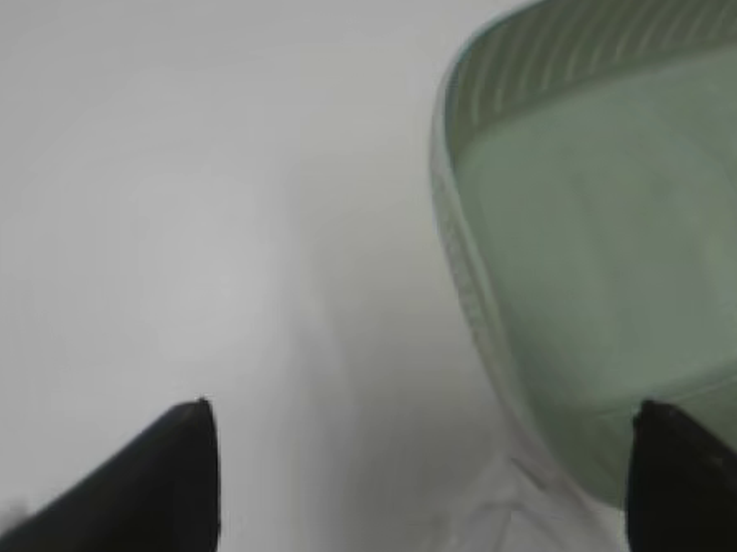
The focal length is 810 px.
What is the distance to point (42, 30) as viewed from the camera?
12.32 inches

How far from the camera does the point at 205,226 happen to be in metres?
0.31

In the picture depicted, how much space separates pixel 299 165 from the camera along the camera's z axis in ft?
1.03

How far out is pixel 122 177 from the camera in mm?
309

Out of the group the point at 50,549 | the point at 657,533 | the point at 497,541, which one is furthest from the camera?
the point at 497,541

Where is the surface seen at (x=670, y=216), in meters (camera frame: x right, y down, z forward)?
(0.120, -0.024, 0.316)

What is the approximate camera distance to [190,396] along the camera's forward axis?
0.30 meters

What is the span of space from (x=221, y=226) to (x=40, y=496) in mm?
114

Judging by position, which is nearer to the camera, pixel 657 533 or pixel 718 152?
pixel 657 533

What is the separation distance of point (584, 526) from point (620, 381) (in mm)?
55

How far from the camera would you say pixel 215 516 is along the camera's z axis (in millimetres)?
119

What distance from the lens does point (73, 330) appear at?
0.30 meters

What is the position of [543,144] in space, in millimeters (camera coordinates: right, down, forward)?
(70, -52, 317)

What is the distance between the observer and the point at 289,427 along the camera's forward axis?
0.992 feet

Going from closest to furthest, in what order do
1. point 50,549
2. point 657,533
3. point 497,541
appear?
point 50,549 < point 657,533 < point 497,541

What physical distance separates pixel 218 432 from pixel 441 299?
0.315 ft

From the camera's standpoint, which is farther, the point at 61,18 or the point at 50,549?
the point at 61,18

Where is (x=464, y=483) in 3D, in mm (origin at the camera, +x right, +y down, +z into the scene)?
(35, 77, 300)

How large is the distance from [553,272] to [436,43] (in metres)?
0.10

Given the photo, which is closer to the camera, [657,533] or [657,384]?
[657,533]

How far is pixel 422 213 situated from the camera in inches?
12.37

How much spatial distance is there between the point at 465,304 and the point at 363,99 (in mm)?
90

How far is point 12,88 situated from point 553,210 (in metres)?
0.21
